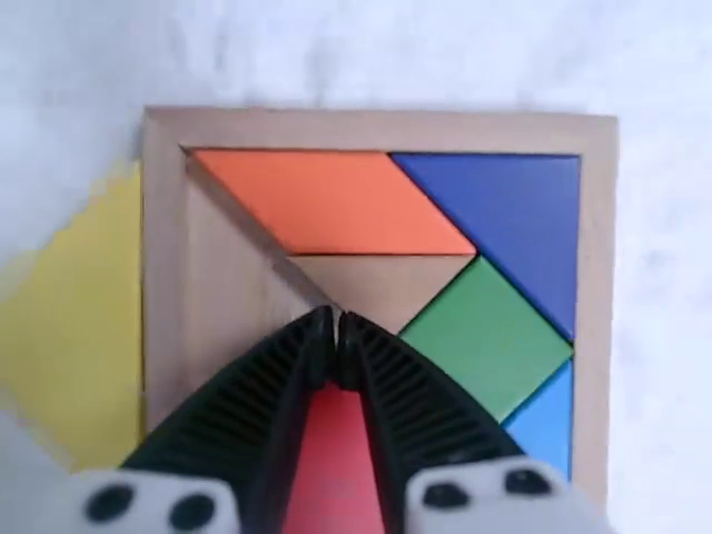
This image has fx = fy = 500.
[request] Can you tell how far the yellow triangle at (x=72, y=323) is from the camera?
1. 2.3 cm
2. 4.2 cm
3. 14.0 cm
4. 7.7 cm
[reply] 3.
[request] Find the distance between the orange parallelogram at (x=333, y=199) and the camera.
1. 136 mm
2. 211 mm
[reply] 1.
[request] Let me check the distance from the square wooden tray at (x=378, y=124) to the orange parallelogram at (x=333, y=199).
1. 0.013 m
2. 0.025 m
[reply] 2.
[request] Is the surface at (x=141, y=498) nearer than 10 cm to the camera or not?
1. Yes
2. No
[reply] 1.
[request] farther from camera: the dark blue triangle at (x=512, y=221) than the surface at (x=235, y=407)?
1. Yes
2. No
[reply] 1.
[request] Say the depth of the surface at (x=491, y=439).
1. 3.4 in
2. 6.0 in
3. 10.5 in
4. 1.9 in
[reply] 1.
